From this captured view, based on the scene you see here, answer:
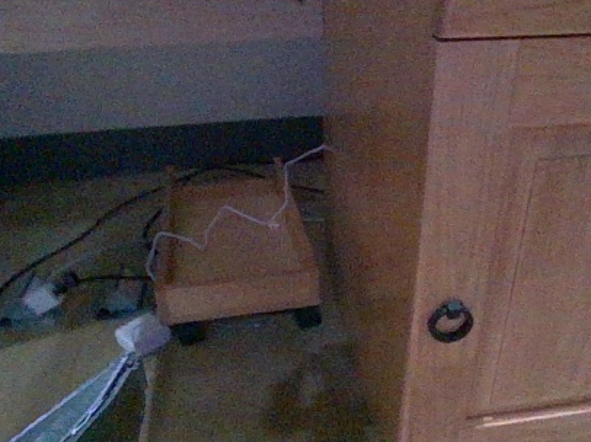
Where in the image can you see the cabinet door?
[590, 223]

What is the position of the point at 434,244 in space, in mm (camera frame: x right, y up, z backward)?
(112, -19, -461)

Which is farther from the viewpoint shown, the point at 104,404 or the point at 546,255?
the point at 546,255

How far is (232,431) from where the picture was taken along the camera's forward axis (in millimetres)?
790

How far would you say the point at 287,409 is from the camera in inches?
32.28

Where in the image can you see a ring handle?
(450, 322)

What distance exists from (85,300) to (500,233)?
33.57 inches

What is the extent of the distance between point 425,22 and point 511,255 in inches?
8.08

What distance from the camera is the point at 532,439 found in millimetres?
591

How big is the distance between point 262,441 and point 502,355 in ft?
1.240

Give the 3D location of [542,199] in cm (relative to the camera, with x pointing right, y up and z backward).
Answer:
(19.7, 1.7, -45.1)

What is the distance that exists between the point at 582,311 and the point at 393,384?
0.639 feet

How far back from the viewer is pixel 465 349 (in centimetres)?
52.6

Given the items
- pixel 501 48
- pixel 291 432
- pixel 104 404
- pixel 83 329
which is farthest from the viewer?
pixel 83 329

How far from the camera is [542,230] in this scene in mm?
467

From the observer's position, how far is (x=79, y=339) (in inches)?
39.21

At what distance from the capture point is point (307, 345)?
3.081 feet

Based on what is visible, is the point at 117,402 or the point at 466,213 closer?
the point at 117,402

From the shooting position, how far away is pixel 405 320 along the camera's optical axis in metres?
0.519
